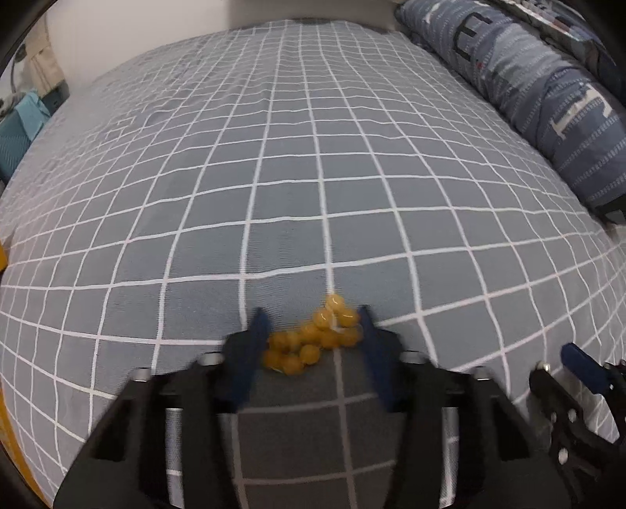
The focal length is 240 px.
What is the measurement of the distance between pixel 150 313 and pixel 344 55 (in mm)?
601

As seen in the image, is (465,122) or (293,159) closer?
(293,159)

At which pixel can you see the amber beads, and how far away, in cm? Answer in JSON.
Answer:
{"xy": [313, 339], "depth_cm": 10.8}

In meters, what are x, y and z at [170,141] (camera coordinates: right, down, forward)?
(-0.161, -0.131, 0.217)

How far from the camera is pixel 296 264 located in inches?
5.26

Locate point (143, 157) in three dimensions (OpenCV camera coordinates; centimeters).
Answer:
(-18.7, -11.1, 20.4)

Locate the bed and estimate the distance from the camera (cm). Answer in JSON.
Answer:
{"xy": [313, 176], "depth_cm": 17.7}

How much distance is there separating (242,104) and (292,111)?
7.4cm

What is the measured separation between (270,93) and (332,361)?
342 mm

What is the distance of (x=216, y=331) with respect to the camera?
0.111 meters

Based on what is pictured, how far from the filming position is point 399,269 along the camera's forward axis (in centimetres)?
13.1

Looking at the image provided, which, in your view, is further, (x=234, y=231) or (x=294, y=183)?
(x=294, y=183)

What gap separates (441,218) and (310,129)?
0.515 feet

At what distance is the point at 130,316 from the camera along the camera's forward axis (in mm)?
112

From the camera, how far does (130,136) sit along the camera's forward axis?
241 millimetres

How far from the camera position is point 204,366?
0.237 ft

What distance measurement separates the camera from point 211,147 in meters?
0.205

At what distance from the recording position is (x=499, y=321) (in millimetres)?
110

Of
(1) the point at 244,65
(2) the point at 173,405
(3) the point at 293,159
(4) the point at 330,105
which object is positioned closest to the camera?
(2) the point at 173,405
